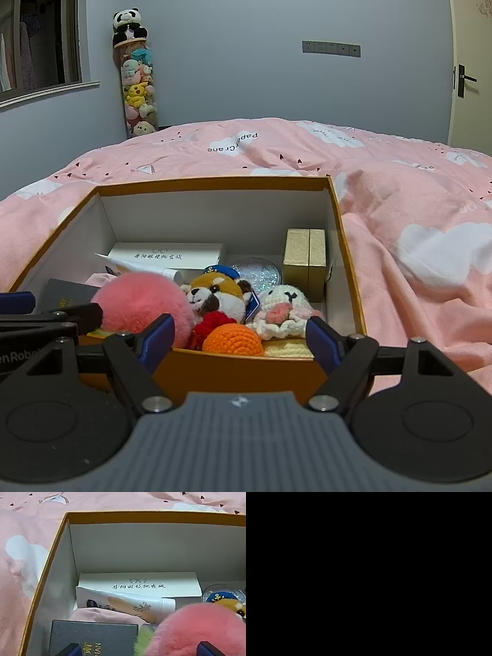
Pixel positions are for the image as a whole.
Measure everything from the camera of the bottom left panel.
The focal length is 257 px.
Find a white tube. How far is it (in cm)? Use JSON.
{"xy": [126, 603], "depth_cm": 29.1}
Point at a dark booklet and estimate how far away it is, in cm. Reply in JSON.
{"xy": [95, 645], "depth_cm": 20.3}
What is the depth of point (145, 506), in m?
0.550
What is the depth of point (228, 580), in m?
0.382
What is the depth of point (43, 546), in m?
0.375
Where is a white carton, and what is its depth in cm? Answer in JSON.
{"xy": [140, 584], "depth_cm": 33.5}
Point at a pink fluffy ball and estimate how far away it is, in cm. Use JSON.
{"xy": [195, 635], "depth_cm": 17.1}
